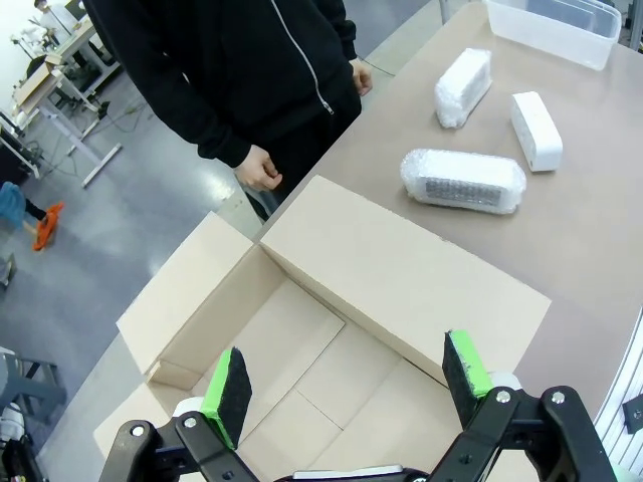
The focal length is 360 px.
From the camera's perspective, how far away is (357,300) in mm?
395

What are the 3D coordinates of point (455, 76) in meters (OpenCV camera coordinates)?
(0.233, -0.290, 0.554)

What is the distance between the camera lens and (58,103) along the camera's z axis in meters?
4.10

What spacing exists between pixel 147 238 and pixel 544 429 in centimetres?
226.3

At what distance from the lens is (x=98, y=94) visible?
3666 mm

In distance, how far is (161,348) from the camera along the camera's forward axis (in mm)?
442

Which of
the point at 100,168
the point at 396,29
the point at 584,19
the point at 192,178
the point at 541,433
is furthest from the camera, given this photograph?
the point at 100,168

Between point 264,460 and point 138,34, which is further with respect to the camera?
point 138,34

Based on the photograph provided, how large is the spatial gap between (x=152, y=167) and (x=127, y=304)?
3.482 ft

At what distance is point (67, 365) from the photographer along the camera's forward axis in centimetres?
176.1

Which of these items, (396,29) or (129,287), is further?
(396,29)

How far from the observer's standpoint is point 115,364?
165.1 cm

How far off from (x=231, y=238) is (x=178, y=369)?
204mm

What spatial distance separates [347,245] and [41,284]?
2.84 m

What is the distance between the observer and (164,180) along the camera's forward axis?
2266 mm

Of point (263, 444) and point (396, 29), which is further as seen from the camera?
point (396, 29)

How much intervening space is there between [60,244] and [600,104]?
10.446 feet

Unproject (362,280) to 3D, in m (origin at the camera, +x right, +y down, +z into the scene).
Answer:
(0.046, 0.041, 0.404)

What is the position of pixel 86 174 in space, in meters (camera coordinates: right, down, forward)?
(-2.060, -0.618, 2.702)

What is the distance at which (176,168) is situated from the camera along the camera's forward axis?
2287 millimetres

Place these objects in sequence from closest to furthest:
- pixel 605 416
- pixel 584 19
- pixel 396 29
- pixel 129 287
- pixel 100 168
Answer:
1. pixel 605 416
2. pixel 584 19
3. pixel 129 287
4. pixel 396 29
5. pixel 100 168

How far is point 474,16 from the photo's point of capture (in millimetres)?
762

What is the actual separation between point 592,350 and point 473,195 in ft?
0.91
